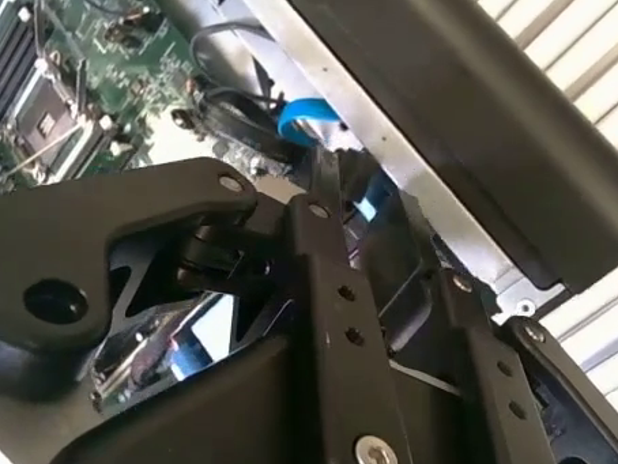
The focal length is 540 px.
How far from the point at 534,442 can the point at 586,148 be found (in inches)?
3.41

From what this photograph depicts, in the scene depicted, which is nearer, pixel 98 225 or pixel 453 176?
pixel 98 225

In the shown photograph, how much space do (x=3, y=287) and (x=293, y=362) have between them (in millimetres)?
39

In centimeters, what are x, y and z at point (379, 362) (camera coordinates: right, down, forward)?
(1.0, 1.9, 7.8)

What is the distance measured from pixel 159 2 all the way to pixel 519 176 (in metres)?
0.335

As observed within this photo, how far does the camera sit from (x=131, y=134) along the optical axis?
1.322 ft

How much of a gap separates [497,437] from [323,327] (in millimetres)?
29

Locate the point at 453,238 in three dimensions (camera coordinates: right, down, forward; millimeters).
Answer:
(41, 2, 149)

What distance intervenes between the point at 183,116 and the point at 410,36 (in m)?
0.255

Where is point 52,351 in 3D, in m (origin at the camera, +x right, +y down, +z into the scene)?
(-0.029, 0.014, 0.064)

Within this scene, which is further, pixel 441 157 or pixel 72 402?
pixel 441 157

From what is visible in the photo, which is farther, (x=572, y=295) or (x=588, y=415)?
(x=572, y=295)

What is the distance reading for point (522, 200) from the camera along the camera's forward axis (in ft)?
0.451

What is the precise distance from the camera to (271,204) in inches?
4.66

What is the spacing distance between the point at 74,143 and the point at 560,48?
353mm

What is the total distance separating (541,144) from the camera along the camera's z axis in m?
0.135

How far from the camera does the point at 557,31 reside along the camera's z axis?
282 millimetres

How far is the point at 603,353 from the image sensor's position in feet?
0.975

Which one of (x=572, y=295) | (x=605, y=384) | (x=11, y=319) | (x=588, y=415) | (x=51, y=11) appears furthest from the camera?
(x=51, y=11)

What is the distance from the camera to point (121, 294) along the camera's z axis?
95mm

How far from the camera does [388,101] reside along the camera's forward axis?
0.151 meters

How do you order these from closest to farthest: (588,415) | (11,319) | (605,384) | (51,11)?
(11,319), (588,415), (605,384), (51,11)

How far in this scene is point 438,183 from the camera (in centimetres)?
14.8
